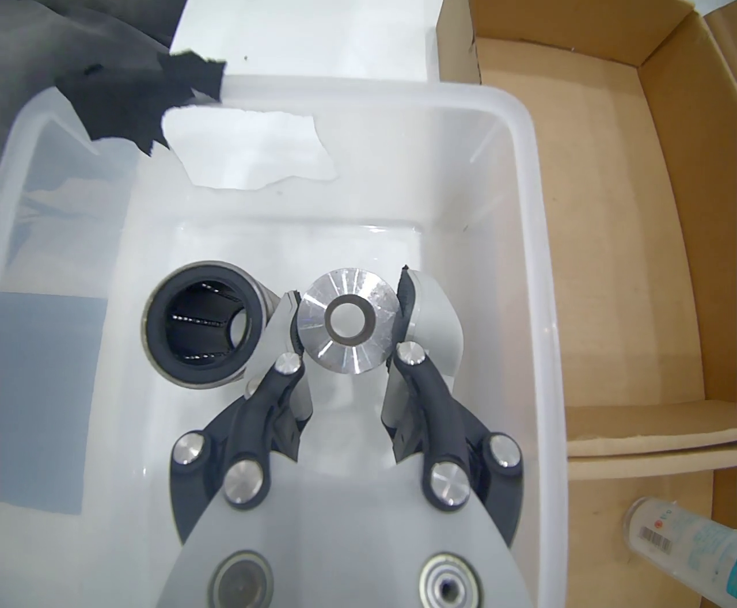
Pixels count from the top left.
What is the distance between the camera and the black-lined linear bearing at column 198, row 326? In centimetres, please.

13.6 centimetres

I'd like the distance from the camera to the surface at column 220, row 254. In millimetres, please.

187 millimetres

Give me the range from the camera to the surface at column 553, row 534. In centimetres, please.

7.6 centimetres

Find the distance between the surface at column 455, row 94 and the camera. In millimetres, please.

98 millimetres

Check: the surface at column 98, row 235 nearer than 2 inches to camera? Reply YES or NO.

NO

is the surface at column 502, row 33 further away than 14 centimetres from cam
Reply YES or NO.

YES

